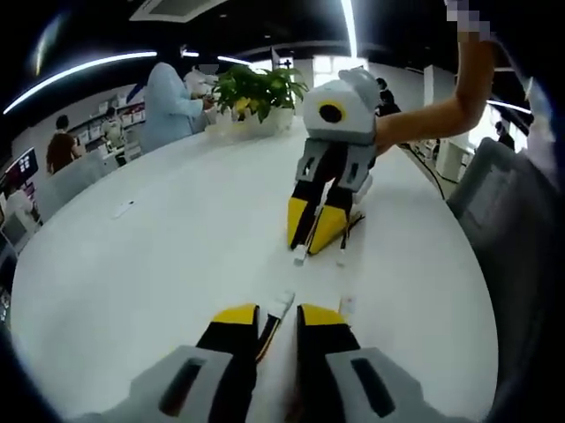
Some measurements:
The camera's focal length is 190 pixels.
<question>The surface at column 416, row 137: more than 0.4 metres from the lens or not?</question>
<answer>Nope.</answer>
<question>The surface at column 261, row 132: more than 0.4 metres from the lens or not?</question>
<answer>Yep.</answer>
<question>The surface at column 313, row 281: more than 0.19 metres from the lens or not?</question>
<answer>Nope.</answer>
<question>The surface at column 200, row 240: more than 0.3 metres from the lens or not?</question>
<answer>Nope.</answer>
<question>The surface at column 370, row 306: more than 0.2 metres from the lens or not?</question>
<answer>Nope.</answer>
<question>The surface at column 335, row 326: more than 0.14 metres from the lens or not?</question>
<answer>Nope.</answer>
